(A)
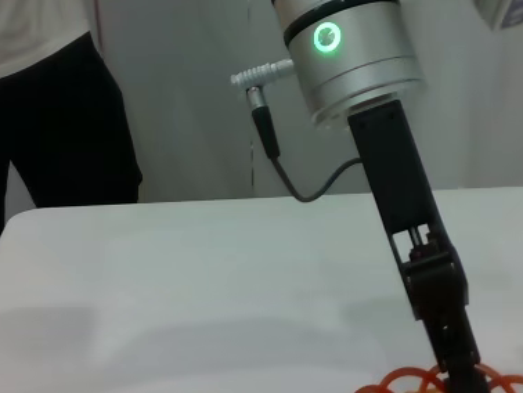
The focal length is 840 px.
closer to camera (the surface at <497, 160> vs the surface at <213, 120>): the surface at <497, 160>
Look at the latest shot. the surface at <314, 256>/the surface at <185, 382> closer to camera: the surface at <185, 382>
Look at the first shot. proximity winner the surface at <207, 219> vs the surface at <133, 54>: the surface at <207, 219>
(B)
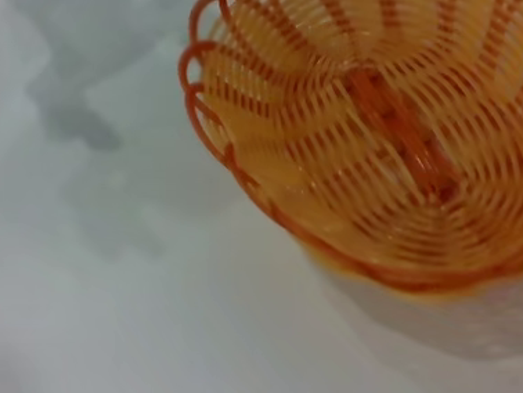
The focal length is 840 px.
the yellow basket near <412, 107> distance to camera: 1.0 feet
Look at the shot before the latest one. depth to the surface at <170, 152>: 6.8 feet
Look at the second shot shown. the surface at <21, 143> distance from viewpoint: 1.3 feet
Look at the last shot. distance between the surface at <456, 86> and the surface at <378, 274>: 0.3 feet
